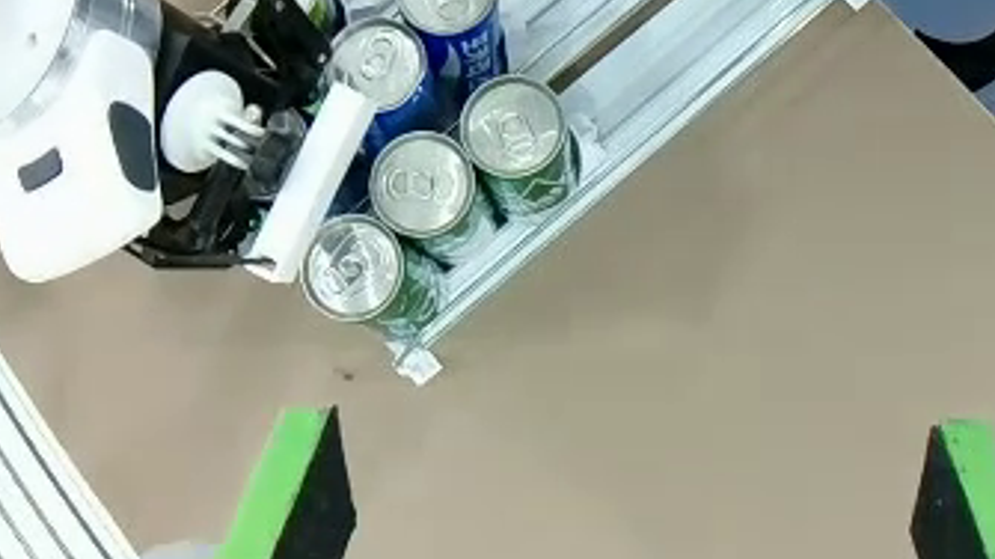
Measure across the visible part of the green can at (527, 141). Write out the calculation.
Actual span: about 4.7 cm
Edge pixels: (479, 165), (567, 122)
Span in the image = sqrt((567 - 479)^2 + (165 - 122)^2) = 98 px
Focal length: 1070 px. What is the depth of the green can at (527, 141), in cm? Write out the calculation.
Distance from the camera = focal length * actual span / span in the image = 1070 * 4.7 / 98 = 51.3 cm
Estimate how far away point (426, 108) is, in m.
0.560
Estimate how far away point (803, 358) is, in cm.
62.8
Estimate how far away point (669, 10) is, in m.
0.674
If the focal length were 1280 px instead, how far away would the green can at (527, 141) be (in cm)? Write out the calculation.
Distance from the camera = focal length * actual span / span in the image = 1280 * 4.7 / 98 = 61.4 cm
